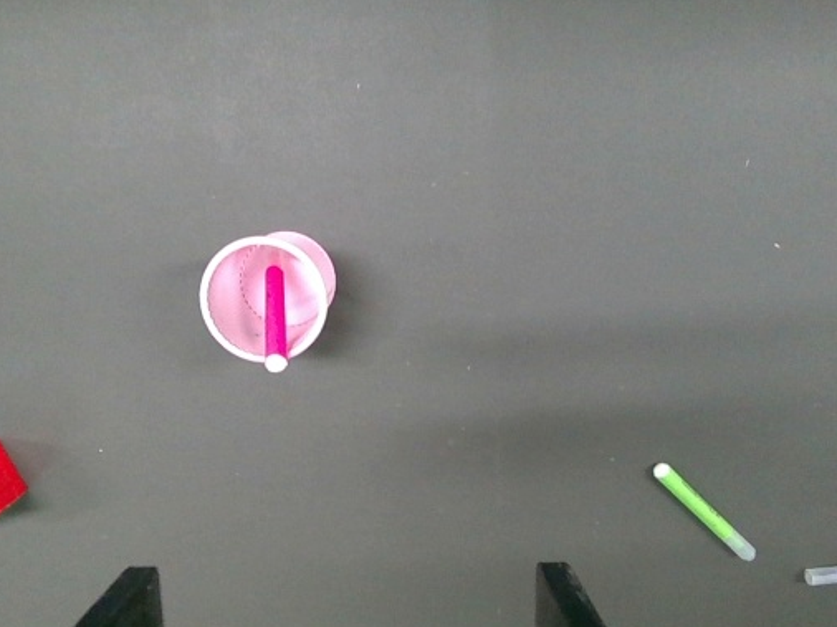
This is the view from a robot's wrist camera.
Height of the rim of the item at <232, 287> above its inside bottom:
9.2 cm
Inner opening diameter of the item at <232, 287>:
8.3 cm
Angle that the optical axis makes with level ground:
79 degrees
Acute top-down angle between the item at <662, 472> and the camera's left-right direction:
43 degrees
